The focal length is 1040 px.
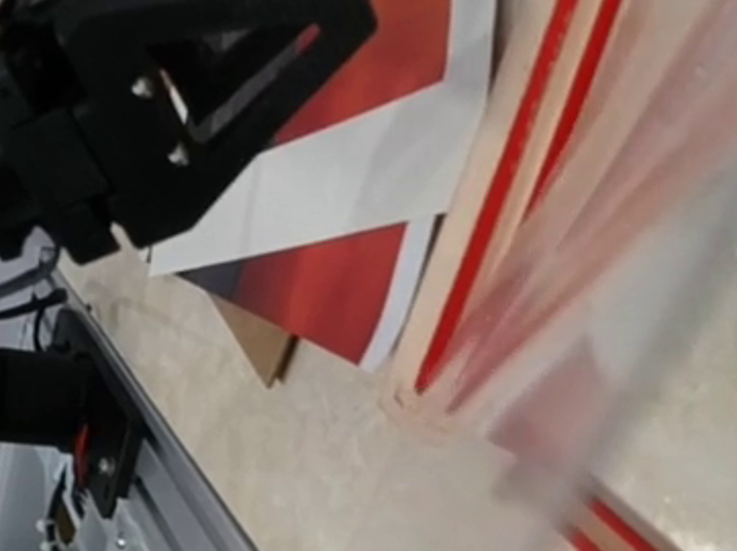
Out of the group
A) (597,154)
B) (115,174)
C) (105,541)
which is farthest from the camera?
(105,541)

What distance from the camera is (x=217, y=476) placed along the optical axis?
19.79 inches

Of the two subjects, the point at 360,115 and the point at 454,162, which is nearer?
the point at 454,162

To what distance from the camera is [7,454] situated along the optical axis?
2.795 feet

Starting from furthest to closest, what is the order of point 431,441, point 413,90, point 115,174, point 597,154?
1. point 413,90
2. point 431,441
3. point 597,154
4. point 115,174

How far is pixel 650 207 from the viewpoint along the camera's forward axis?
0.29 meters

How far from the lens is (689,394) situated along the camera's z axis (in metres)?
0.27

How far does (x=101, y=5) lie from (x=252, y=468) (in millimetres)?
273

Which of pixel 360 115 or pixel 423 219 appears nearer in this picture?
pixel 423 219

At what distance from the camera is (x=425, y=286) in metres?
0.35

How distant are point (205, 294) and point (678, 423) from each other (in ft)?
1.06

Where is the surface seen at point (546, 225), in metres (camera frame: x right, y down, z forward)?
(0.055, -0.015, 0.321)

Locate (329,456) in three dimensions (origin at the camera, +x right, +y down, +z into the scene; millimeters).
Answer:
(-15, 73, 417)

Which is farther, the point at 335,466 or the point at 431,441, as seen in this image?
the point at 335,466

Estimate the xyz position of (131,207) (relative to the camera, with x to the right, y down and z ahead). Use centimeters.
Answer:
(-6.2, -1.8, 27.0)

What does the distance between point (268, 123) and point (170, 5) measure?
0.04m

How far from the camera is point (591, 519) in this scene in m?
0.29

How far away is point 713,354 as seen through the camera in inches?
10.48

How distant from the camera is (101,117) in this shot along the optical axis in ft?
0.84

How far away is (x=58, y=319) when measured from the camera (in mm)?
747

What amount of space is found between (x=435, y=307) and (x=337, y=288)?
79 millimetres

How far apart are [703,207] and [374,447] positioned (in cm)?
16.7

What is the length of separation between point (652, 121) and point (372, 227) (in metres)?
0.14
